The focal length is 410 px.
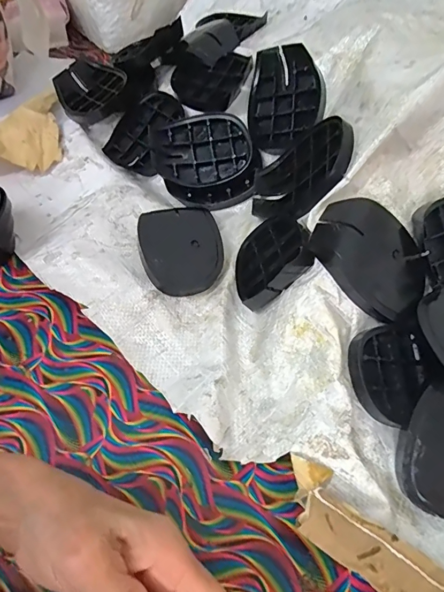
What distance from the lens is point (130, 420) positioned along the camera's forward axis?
35.6 centimetres

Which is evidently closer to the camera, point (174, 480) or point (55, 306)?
point (174, 480)

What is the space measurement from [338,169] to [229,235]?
14.6cm

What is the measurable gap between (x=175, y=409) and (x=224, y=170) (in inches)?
11.32

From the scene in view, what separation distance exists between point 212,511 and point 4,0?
81.8 cm

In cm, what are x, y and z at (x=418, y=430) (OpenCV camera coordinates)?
(15.3, 10.5, 32.0)

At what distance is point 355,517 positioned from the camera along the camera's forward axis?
28.8 centimetres

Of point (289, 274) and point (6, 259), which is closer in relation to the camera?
point (289, 274)

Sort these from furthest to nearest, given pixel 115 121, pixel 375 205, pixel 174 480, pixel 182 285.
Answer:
pixel 115 121, pixel 182 285, pixel 375 205, pixel 174 480

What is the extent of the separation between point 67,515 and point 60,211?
1.196 ft

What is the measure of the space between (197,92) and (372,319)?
1.284 ft

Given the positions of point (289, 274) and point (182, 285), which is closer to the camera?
point (289, 274)

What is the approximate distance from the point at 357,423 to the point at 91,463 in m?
0.220

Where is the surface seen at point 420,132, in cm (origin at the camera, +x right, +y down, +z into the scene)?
(19.0, -15.6, 39.2)

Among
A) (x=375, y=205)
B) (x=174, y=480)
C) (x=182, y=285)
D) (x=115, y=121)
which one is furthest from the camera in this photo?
(x=115, y=121)

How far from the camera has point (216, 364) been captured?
14.65 inches

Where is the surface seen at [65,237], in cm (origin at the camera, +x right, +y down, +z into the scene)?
(-17.0, -6.4, 44.6)

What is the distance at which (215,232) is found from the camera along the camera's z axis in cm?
46.3

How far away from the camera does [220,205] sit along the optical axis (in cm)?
49.5

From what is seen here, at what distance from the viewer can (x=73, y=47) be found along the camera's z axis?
73.0 centimetres

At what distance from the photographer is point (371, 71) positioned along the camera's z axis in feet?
1.375

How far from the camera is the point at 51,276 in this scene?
0.419 meters

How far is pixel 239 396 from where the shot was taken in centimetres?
37.0
